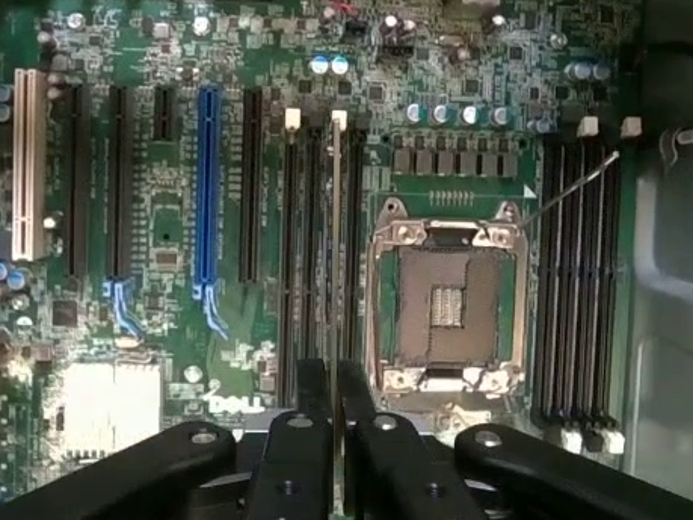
Along the camera's viewing axis, the CPU socket at <444, 310> is 29cm out.
The width of the CPU socket at <444, 310> is 8cm.
